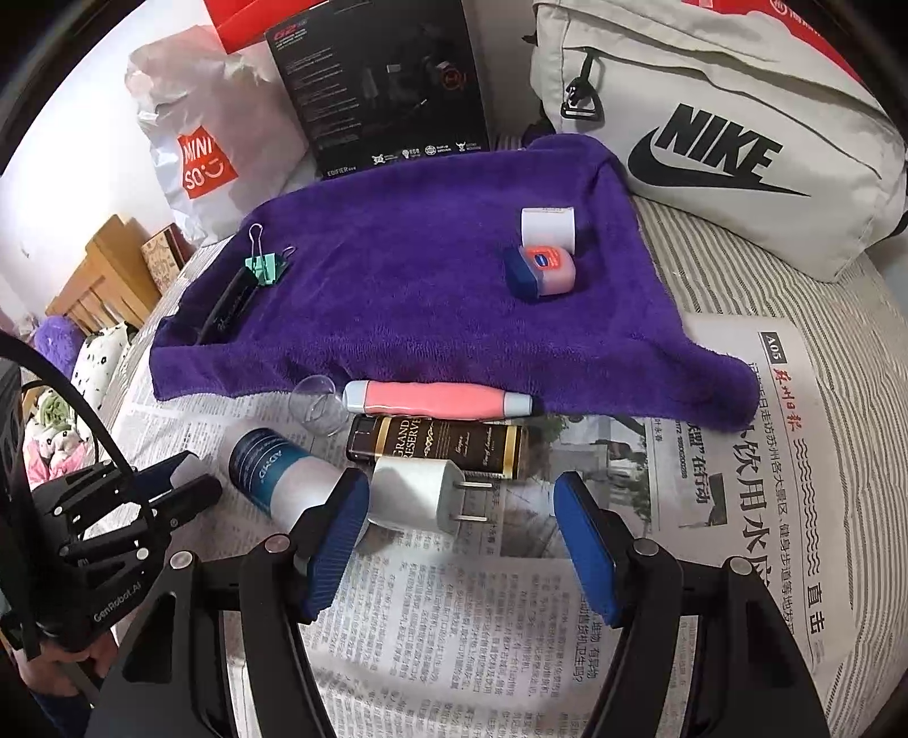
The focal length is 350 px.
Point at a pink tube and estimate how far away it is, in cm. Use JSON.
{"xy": [437, 398], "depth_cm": 15.0}
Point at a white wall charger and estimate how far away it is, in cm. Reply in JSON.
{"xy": [415, 494], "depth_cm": 11.8}
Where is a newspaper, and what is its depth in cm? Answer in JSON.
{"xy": [454, 625], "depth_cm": 10.9}
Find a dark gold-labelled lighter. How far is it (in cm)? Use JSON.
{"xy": [437, 446], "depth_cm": 14.3}
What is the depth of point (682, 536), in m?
0.109
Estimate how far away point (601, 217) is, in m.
0.193
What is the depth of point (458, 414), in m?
0.148
